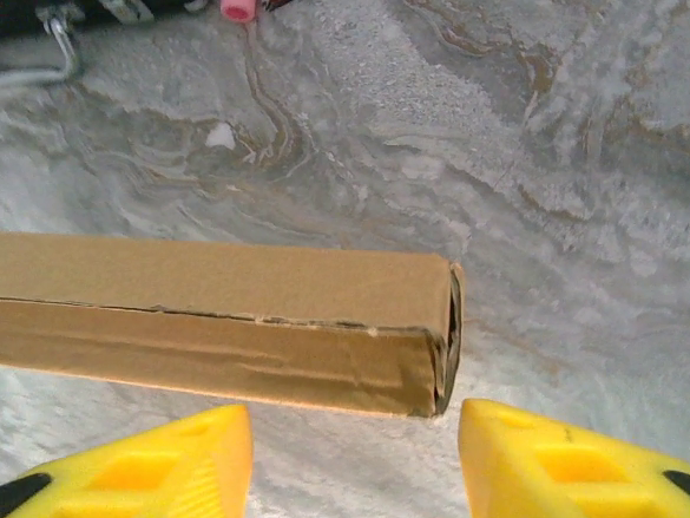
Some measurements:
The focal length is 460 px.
**Question:** Distance of point column 211, row 56 from camera < 40 centimetres?
**Answer:** yep

**Question:** Distance of point column 507, row 30 from camera < 60 centimetres?
**Answer:** yep

**Question:** Distance of point column 191, row 420 from camera < 5.7 centimetres?
**Answer:** nope

**Question:** Distance of point column 162, row 21 from camera < 70 centimetres?
**Answer:** yep

